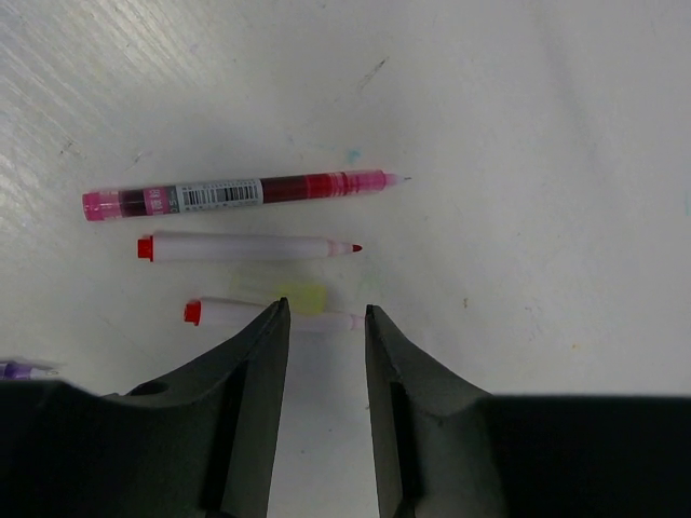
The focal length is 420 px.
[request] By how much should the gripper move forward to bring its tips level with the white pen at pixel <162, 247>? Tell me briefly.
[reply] It's 2.1cm.
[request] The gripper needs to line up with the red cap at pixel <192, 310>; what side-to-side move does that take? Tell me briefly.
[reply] 5.4cm to the left to line up with the red cap at pixel <192, 310>.
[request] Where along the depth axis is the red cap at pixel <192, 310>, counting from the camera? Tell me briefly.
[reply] It's about 16.7cm away.
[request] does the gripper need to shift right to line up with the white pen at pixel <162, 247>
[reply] No
